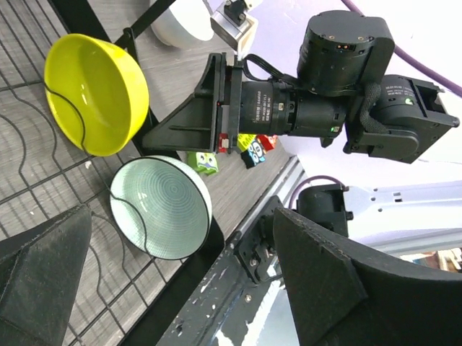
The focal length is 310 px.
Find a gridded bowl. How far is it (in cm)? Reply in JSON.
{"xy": [158, 183], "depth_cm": 32.1}
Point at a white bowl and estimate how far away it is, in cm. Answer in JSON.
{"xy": [181, 28], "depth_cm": 46.7}
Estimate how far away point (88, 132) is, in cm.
32.9
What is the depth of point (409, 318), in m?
0.059
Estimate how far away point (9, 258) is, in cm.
8.1
